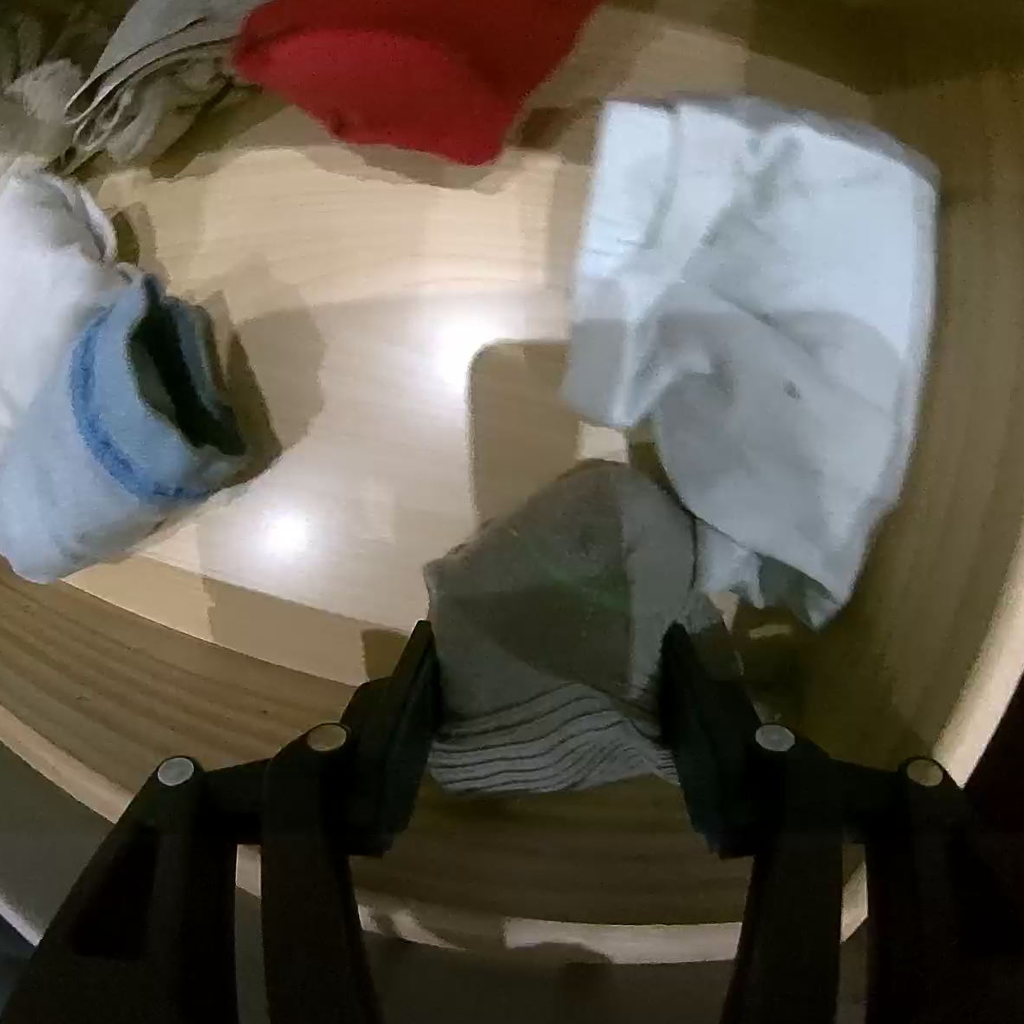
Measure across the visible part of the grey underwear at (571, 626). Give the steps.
True size ~ 5.5 cm
Edge pixels: (432, 627), (709, 626)
Size in pixels = sqrt((709 - 432)**2 + (627 - 626)**2) = 277 px
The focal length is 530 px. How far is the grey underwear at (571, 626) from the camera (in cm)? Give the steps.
Distance from the camera = focal length * true size / size in pixels = 530 * 5.5 / 277 = 10.5 cm
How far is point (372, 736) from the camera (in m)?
0.08
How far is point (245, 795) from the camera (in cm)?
6.6
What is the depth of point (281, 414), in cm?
14.3
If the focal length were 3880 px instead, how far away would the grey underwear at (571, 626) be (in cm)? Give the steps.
Distance from the camera = focal length * true size / size in pixels = 3880 * 5.5 / 277 = 77.0 cm
